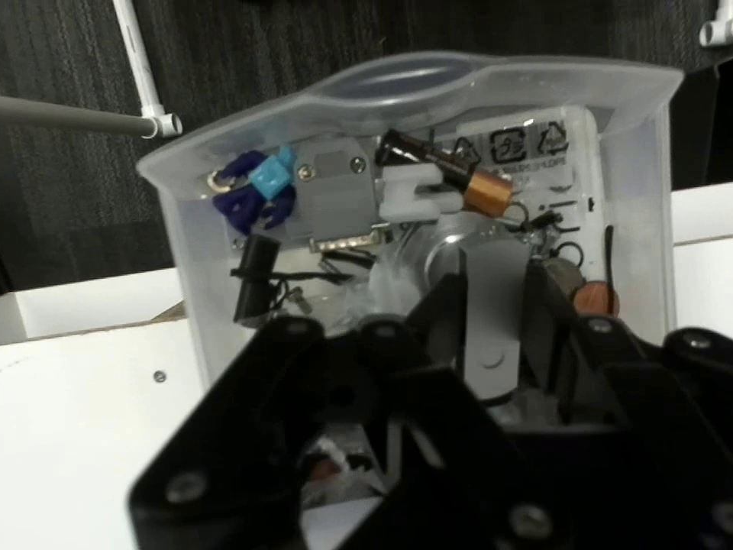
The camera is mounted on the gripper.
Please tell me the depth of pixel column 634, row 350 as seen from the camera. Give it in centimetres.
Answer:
11.5 centimetres.
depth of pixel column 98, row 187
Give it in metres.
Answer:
1.136 metres.
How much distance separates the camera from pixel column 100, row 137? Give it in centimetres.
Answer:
111.8 centimetres.
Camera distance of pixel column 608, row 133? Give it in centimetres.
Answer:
19.5 centimetres.
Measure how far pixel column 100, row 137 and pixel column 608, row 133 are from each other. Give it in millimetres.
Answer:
1126 millimetres.
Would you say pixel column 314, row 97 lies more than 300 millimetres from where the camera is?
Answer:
No.
